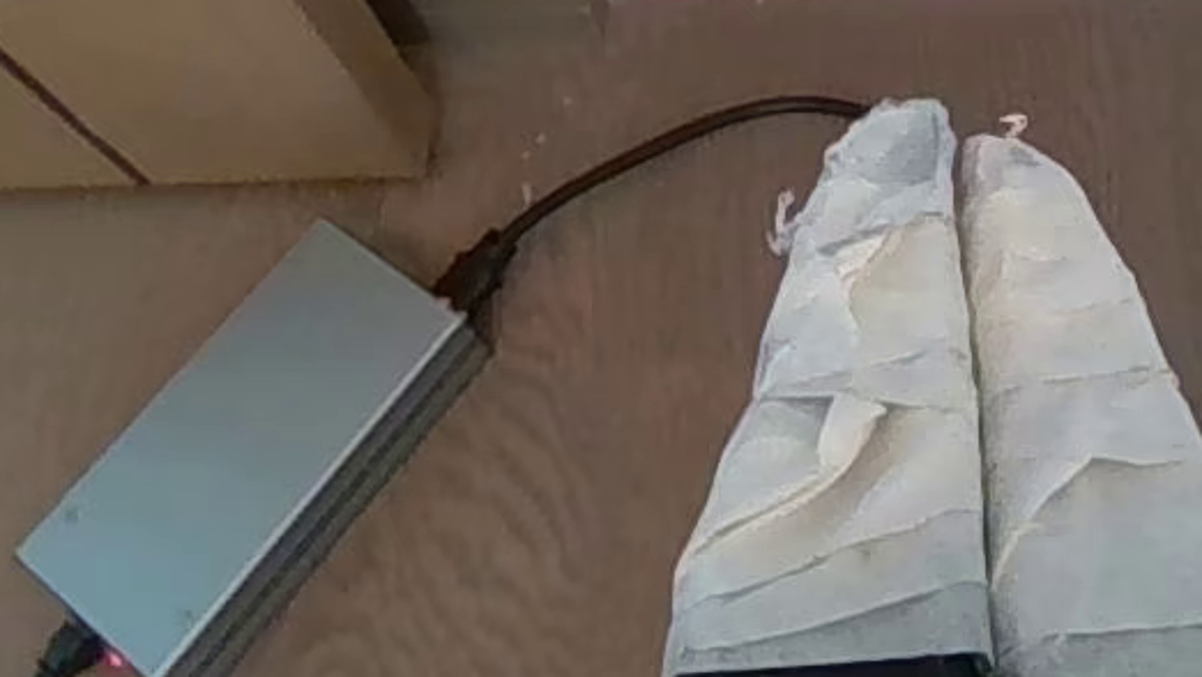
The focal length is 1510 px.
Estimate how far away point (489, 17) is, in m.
0.83
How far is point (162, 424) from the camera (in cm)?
69.9
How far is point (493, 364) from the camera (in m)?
0.76
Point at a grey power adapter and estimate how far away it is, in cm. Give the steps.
Location: (199, 523)
Edge pixels: (100, 635), (414, 286)
Size in pixels = √((414 − 100)² + (635 − 286)²) = 469 px
Actual size ≈ 20.5 cm
Depth = focal length × actual size ÷ size in pixels = 1510 × 20.5 ÷ 469 = 66.0 cm
